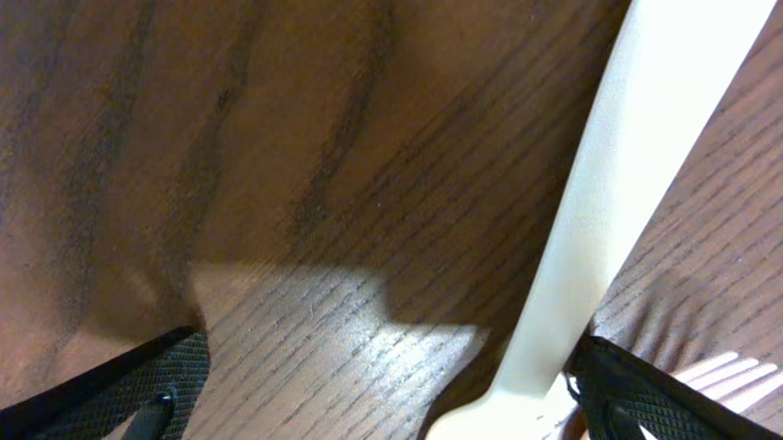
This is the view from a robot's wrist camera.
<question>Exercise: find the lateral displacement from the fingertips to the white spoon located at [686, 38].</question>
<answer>right by 5.5 centimeters</answer>
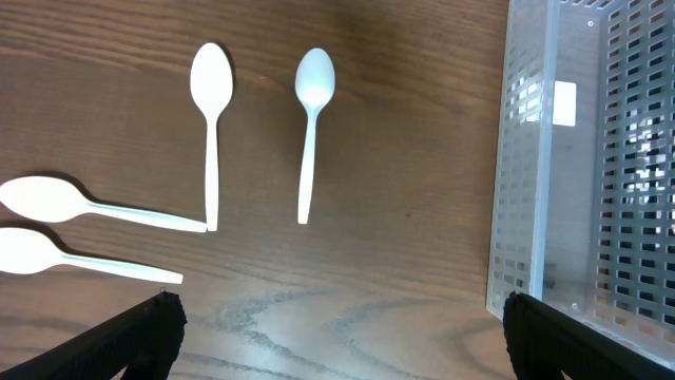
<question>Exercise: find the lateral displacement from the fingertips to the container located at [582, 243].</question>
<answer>right by 24.3 centimeters</answer>
